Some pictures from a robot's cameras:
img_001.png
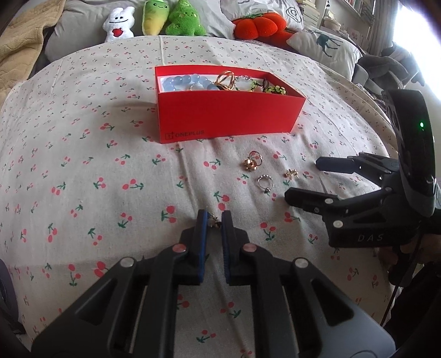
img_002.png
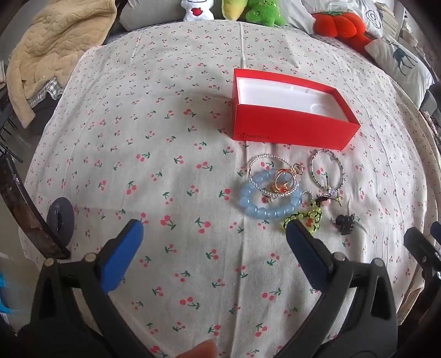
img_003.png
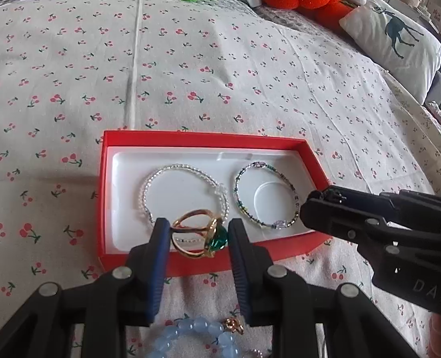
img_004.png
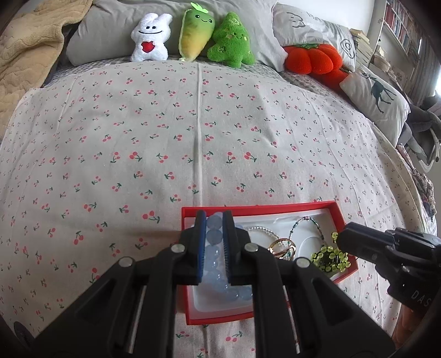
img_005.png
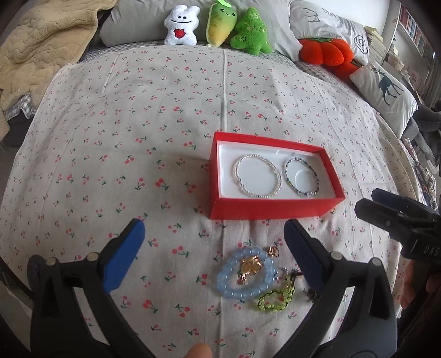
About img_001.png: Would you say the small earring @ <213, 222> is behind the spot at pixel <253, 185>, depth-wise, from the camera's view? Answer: Nope
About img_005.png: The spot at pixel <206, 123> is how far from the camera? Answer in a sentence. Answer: The distance from the camera to the spot at pixel <206, 123> is 27.5 cm.
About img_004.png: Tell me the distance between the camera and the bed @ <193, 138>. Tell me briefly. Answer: The bed @ <193, 138> appears at a camera distance of 24.3 cm.
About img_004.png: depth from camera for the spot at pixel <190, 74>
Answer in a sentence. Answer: The distance from the camera to the spot at pixel <190, 74> is 30.8 cm.
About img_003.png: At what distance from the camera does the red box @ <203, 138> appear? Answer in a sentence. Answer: The range from the camera to the red box @ <203, 138> is 18.8 cm.
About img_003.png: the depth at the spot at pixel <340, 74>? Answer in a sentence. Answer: The z-distance from the camera to the spot at pixel <340, 74> is 44.4 cm.
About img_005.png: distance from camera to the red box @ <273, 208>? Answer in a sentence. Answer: Seen from the camera, the red box @ <273, 208> lies at a depth of 17.6 cm.
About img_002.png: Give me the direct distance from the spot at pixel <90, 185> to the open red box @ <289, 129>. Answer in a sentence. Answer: distance from the spot at pixel <90, 185> to the open red box @ <289, 129> is roughly 27.3 cm
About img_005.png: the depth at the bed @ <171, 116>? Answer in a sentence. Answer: The camera sees the bed @ <171, 116> at a depth of 27.6 cm.
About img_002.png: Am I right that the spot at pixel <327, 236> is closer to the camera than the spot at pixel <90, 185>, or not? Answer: Yep
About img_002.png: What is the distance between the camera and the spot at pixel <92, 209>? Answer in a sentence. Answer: The spot at pixel <92, 209> has a depth from the camera of 17.4 cm.
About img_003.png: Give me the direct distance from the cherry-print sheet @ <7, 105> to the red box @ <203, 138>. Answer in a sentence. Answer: As the crow flies, the cherry-print sheet @ <7, 105> to the red box @ <203, 138> is 22.3 cm.
